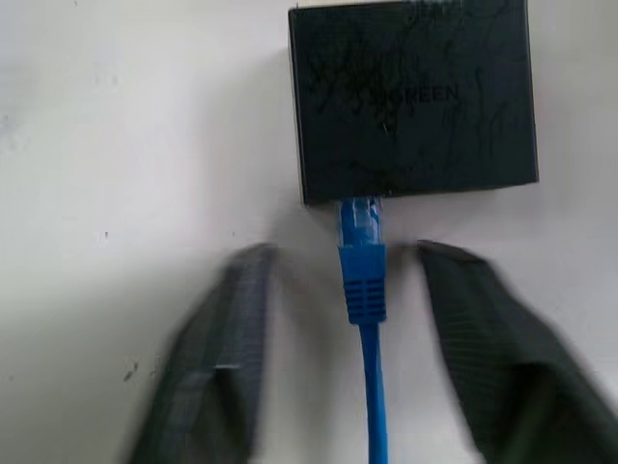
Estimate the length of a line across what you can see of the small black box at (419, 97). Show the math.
Real size: about 5.1 cm
Edge pixels: (296, 106), (531, 90)
Apparent size = sqrt((531 - 296)^2 + (106 - 90)^2) = 236 px
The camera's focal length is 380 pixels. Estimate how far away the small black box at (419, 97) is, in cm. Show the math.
Depth = focal length * real size / apparent size = 380 * 5.1 / 236 = 8.2 cm
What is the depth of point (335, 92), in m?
0.08
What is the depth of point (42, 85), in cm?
10.4
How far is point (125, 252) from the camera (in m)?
0.10
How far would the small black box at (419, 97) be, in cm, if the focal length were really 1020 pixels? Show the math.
Depth = focal length * real size / apparent size = 1020 * 5.1 / 236 = 22.0 cm
